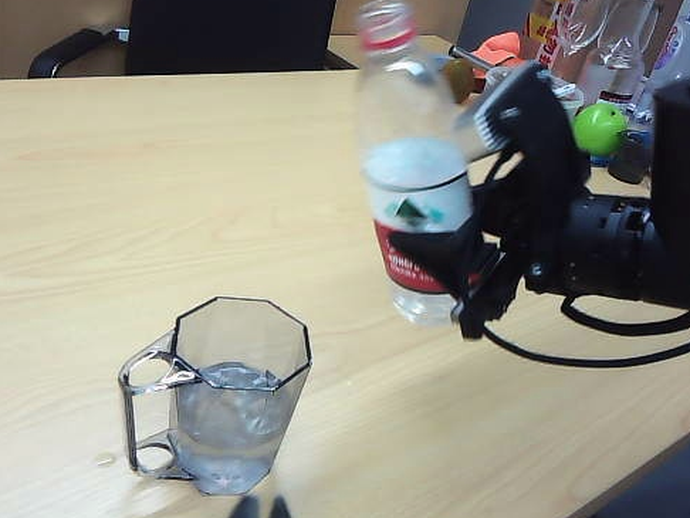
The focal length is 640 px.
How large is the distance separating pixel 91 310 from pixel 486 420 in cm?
32.0

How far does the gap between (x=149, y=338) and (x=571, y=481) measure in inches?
12.93

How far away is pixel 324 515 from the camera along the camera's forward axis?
400mm

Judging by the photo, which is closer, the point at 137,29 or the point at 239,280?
the point at 239,280

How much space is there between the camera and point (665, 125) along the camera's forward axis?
1.004ft

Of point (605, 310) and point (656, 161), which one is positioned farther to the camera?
point (605, 310)

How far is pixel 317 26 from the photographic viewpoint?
135.5 cm

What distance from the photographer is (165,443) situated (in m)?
0.393

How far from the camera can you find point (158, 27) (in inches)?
54.80

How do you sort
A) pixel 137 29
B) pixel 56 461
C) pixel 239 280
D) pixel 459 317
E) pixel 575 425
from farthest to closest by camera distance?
pixel 137 29, pixel 239 280, pixel 575 425, pixel 56 461, pixel 459 317

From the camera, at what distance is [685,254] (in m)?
0.323

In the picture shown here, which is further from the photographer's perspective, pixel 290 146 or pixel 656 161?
pixel 290 146

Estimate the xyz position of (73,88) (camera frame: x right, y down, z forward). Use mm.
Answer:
(-356, -223, 839)

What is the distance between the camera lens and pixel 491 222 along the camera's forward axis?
1.340 ft

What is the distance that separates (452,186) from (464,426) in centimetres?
19.8

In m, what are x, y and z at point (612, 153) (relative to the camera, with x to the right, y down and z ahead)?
(0.392, -0.154, 0.962)

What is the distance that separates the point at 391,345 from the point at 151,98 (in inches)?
20.62

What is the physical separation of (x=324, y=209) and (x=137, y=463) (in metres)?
0.403

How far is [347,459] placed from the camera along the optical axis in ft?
1.441

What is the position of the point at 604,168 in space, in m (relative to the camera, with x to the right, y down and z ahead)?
(0.385, -0.135, 0.977)

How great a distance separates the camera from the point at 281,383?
1.123 feet

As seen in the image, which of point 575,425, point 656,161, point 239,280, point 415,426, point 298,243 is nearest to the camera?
point 656,161

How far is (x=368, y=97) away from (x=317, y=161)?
439 mm
